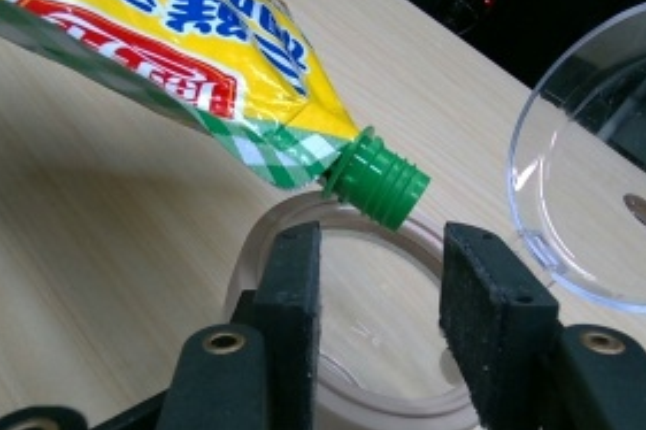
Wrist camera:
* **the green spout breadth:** 0.020 m.
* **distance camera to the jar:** 0.109 m.
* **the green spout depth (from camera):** 0.113 m.
